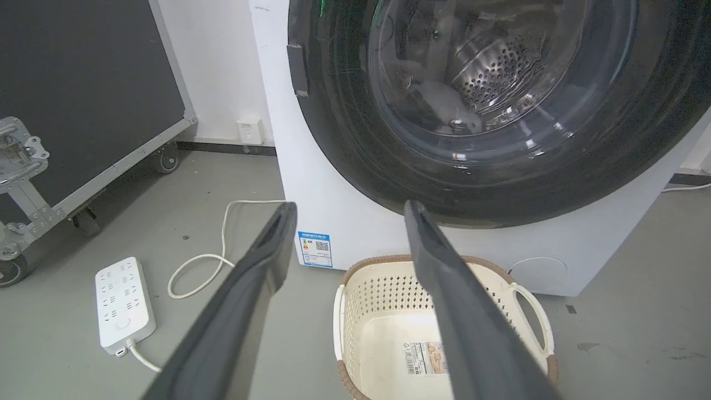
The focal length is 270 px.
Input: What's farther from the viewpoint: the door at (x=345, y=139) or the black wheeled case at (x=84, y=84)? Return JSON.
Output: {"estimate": "black wheeled case"}
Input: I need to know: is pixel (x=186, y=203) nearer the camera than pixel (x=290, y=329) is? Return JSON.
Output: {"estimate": false}
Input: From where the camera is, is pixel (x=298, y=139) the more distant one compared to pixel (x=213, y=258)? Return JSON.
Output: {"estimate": false}
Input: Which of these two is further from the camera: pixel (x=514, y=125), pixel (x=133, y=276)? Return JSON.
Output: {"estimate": "pixel (x=133, y=276)"}
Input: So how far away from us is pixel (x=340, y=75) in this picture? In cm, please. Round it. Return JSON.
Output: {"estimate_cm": 36}
